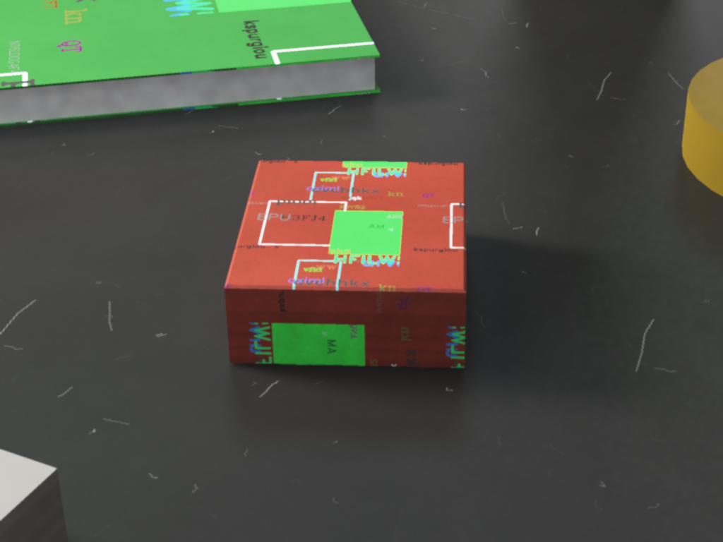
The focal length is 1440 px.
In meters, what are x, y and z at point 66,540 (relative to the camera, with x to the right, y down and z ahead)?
(-0.075, 0.069, 0.367)

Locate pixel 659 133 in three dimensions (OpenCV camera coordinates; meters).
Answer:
(0.119, -0.055, 0.575)

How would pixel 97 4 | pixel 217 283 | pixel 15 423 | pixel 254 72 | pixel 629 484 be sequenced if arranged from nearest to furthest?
pixel 629 484, pixel 15 423, pixel 217 283, pixel 254 72, pixel 97 4

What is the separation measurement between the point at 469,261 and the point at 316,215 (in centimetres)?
6.1

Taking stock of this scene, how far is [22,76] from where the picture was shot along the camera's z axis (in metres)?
0.590

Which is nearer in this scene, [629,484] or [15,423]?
[629,484]

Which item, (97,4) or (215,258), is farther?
(97,4)

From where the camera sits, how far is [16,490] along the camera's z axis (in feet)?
1.144

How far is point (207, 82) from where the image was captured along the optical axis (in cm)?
59.8

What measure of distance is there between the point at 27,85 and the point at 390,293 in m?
0.229

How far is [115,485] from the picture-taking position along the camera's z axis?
0.390 m

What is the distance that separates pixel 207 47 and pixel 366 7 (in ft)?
0.380

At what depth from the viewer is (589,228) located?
0.509 metres

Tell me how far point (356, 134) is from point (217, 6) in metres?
0.121

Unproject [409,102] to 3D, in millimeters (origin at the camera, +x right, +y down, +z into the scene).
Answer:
(20, -71, 604)

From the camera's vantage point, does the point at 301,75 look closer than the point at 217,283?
No

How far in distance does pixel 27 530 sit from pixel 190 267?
15.5cm

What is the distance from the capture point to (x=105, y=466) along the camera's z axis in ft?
1.301

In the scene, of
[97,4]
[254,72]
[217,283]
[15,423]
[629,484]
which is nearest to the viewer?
[629,484]

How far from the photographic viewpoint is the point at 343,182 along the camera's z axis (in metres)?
0.480

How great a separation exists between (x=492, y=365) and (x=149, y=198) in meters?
0.162

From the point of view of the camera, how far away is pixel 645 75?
2.053 feet

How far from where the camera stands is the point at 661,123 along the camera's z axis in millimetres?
583
